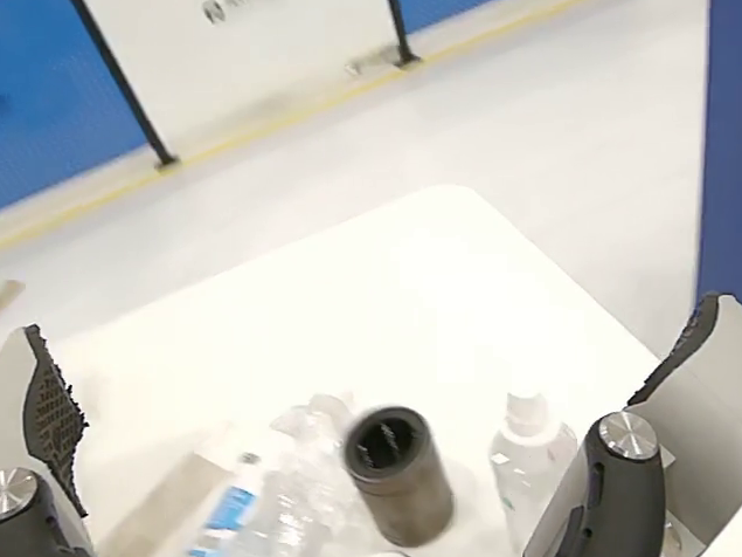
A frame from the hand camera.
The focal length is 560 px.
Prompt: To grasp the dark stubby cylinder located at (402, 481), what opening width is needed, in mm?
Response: 45 millimeters wide.

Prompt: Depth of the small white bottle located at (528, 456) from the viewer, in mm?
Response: Its depth is about 240 millimeters.

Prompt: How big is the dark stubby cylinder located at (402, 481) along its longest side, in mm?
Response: I'd say 81 millimeters.

